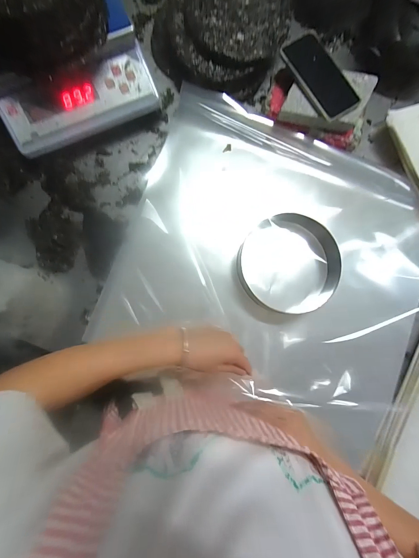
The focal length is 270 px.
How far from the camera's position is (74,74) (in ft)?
1.49

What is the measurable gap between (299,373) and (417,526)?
255mm

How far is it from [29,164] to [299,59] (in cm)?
54.2

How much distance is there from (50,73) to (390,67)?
2.215 ft

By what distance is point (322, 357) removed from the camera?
1.809 feet

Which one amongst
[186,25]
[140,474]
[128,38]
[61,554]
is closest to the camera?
[61,554]

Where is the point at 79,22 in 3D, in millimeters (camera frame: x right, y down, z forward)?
(-199, -396, 413)

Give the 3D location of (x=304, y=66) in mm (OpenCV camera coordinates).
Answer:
(171, -386, 486)

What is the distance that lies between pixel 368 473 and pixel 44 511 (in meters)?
0.53

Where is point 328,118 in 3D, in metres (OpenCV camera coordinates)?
(0.213, -0.288, 0.480)

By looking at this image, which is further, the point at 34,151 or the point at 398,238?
the point at 398,238

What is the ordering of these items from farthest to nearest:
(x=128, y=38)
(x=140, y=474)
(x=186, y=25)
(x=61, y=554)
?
(x=186, y=25), (x=128, y=38), (x=140, y=474), (x=61, y=554)

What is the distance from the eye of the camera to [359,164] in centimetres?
56.1

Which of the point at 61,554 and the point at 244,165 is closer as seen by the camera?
the point at 61,554

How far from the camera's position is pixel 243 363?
1.422 ft

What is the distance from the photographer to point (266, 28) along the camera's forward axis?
519 mm

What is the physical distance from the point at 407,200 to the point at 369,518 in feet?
1.84

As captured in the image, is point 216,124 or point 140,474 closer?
point 140,474

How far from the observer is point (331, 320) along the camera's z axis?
0.55m

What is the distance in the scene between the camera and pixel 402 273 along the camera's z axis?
20.81 inches

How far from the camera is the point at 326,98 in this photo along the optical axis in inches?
19.02

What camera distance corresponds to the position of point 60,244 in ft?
1.67

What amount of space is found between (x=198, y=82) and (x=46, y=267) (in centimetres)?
46.5
